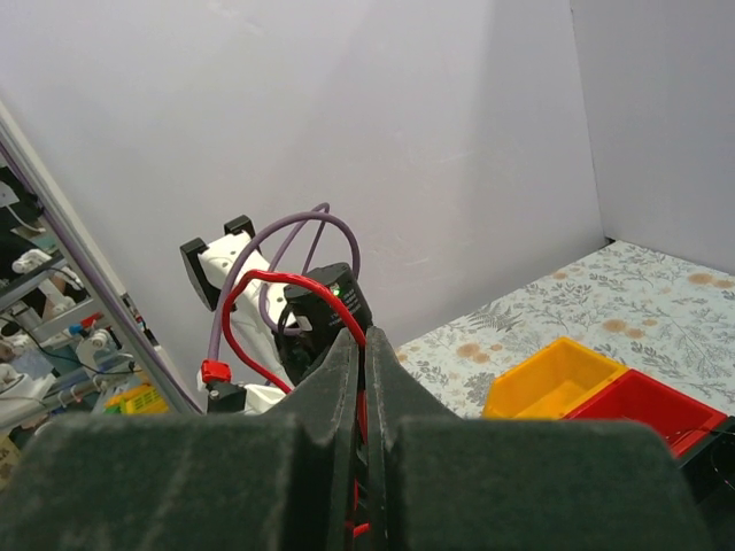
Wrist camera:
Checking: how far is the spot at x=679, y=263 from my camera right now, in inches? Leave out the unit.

35.5

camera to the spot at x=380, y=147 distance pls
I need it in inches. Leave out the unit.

34.8

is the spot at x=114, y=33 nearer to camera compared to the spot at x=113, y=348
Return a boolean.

True

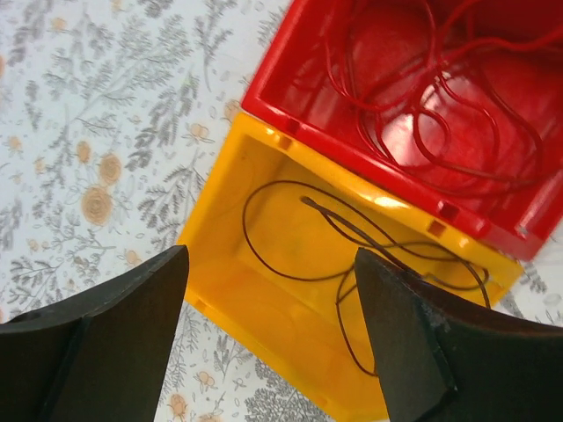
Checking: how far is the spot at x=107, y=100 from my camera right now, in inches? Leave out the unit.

13.0

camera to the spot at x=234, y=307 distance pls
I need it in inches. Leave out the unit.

8.6

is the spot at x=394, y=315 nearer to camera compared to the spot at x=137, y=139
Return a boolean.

True

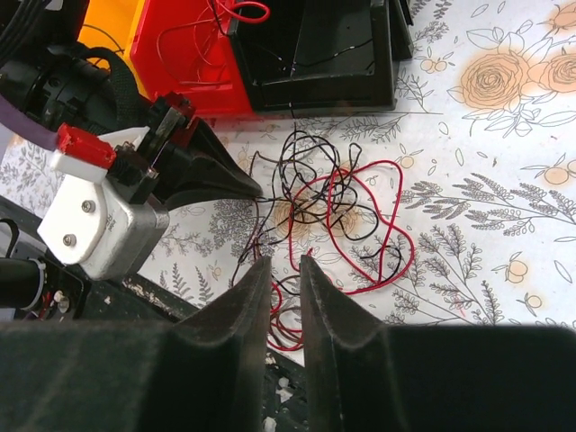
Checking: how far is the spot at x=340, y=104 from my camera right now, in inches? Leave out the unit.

10.2

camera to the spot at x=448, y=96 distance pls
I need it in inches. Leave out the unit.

9.9

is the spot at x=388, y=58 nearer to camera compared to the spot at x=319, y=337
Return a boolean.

False

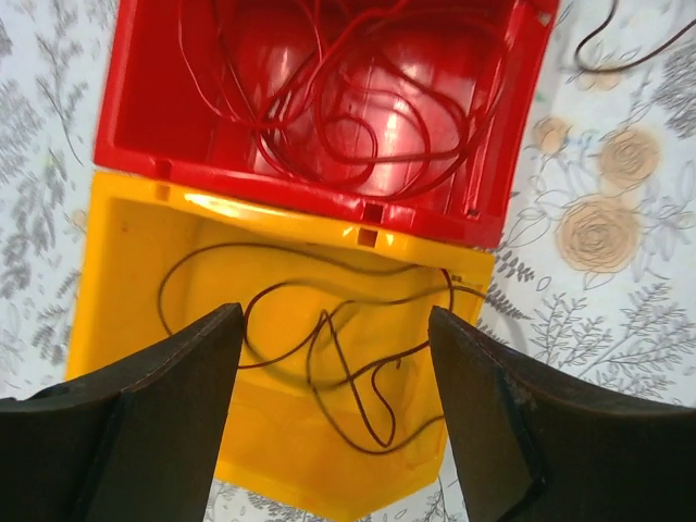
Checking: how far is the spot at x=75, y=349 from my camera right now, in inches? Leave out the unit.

7.5

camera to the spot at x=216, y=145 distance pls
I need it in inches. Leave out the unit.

9.6

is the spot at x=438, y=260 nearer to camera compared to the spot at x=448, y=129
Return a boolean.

True

